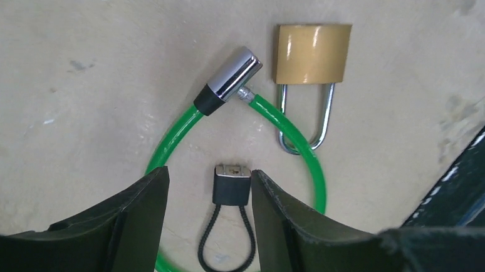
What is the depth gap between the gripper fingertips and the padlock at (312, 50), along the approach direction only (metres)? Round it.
Roughly 0.10 m.
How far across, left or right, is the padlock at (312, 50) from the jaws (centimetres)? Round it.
8 cm to the right.
